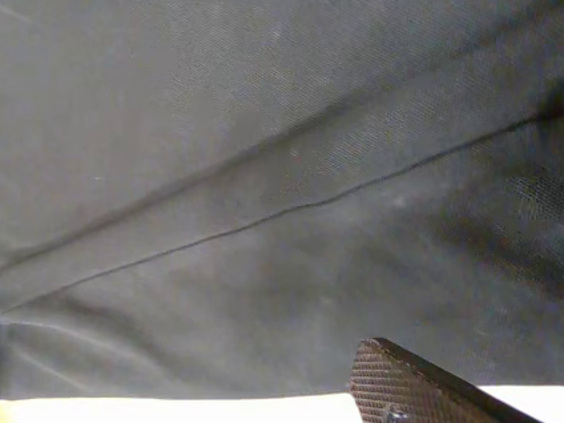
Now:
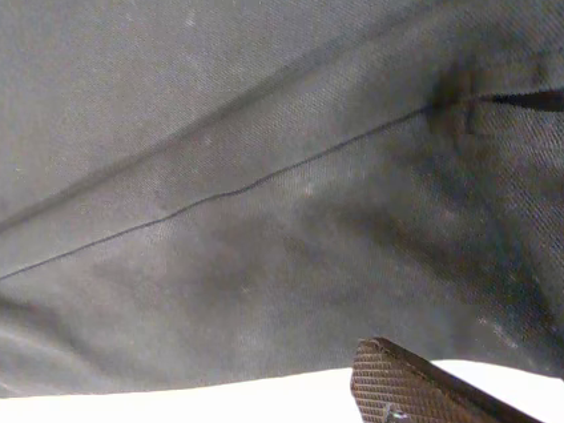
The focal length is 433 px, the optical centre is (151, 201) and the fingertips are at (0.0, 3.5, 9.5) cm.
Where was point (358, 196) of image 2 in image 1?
[455, 208]
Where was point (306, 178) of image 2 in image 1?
[397, 190]
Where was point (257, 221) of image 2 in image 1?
[343, 232]
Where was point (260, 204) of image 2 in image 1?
[346, 215]
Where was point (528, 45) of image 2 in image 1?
out of view
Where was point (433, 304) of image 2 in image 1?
[543, 325]
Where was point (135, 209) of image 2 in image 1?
[214, 218]
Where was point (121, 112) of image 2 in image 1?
[203, 123]
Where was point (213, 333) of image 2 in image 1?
[292, 343]
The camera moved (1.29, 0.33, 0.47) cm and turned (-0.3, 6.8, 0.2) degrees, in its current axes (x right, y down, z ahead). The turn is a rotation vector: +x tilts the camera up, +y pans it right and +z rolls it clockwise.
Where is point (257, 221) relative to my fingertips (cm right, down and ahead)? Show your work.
In image 1: (343, 232)
Lens distortion: small
Corrected for the turn = (343, 232) rotated by (0.3, -6.8, -0.2) degrees = (284, 228)
Shift in x = 284 - 257 = 27 px
Pixels from centre = 284 - 151 = 133 px
Depth = (focal length × move right - pixels from centre × move ahead) / shift = (433 × 1.29 - 133 × 0.47) / 27 = (558.57 - 62.51) / 27 = 496.06 / 27 = 18.4 cm
Right of the camera = (x - centre x) × depth / focal length = (257 - 151) × 18.4 / 433 = 4.5 cm
Down from the camera = (y - centre y) × depth / focal length = (221 - 201) × 18.4 / 433 = 0.8 cm
Offset = (right, down, depth) - fingertips = (4.5, 0.8, 18.4) - (0.0, 3.5, 9.5) = (4.5, -2.7, 8.9) cm
Would closing now pinch that exact spot? no
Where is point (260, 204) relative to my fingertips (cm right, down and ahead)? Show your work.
In image 1: (346, 215)
Lens distortion: small
Corrected for the turn = (346, 215) rotated by (0.3, -6.8, -0.2) degrees = (287, 212)
Shift in x = 287 - 260 = 27 px
Pixels from centre = 287 - 151 = 136 px
Depth = (focal length × move right - pixels from centre × move ahead) / shift = (433 × 1.29 - 136 × 0.47) / 27 = (558.57 - 63.92) / 27 = 494.65 / 27 = 18.3 cm
Right of the camera = (x - centre x) × depth / focal length = (260 - 151) × 18.3 / 433 = 4.6 cm
Down from the camera = (y - centre y) × depth / focal length = (204 - 201) × 18.3 / 433 = 0.1 cm
Offset = (right, down, depth) - fingertips = (4.6, 0.1, 18.3) - (0.0, 3.5, 9.5) = (4.6, -3.4, 8.8) cm
Would closing now pinch that exact spot? no
